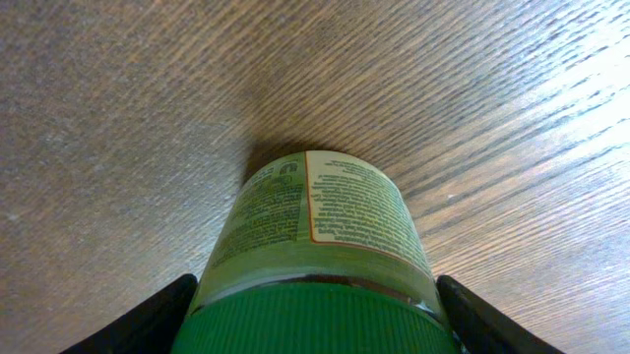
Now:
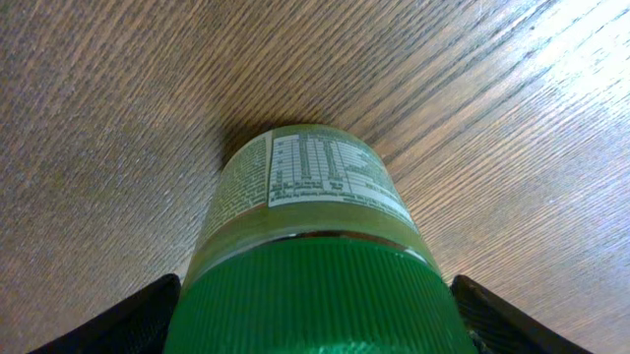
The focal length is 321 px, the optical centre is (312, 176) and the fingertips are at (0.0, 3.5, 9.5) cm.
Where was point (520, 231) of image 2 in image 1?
[568, 291]
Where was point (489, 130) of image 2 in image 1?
[562, 189]
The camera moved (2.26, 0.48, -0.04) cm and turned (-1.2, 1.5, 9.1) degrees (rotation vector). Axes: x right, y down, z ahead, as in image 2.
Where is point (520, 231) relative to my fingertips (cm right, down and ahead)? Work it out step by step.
Match in image 1: (568, 291)
Lens distortion: small
Without the rotation = (568, 291) rotated by (1.2, -1.5, -9.1) degrees = (567, 241)
Parallax in x = 567 − 520 = 47 px
Pixels from centre = 567 − 312 = 255 px
Depth = (focal length × move right − pixels from centre × move ahead) / parallax = (321 × 2.26 − 255 × (-0.04)) / 47 = (725.46 − (-10.2)) / 47 = 735.66 / 47 = 15.7 cm
Right of the camera = (x − centre x) × depth / focal length = (520 − 312) × 15.7 / 321 = 10.2 cm
Down from the camera = (y − centre y) × depth / focal length = (231 − 176) × 15.7 / 321 = 2.7 cm
Offset = (right, down, depth) − fingertips = (10.2, 2.7, 15.7) − (0.0, 3.5, 9.5) = (10.2, -0.8, 6.2) cm
Between the fingers? no
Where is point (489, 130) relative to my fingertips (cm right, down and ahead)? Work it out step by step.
Match in image 1: (562, 189)
Lens distortion: small
Without the rotation = (562, 189) rotated by (1.2, -1.5, -9.1) degrees = (547, 144)
Parallax in x = 547 − 489 = 58 px
Pixels from centre = 547 − 312 = 235 px
Depth = (focal length × move right − pixels from centre × move ahead) / parallax = (321 × 2.26 − 235 × (-0.04)) / 58 = (725.46 − (-9.4)) / 58 = 734.86 / 58 = 12.7 cm
Right of the camera = (x − centre x) × depth / focal length = (489 − 312) × 12.7 / 321 = 7.0 cm
Down from the camera = (y − centre y) × depth / focal length = (130 − 176) × 12.7 / 321 = -1.8 cm
Offset = (right, down, depth) − fingertips = (7.0, -1.8, 12.7) − (0.0, 3.5, 9.5) = (7.0, -5.3, 3.2) cm
Between the fingers? no
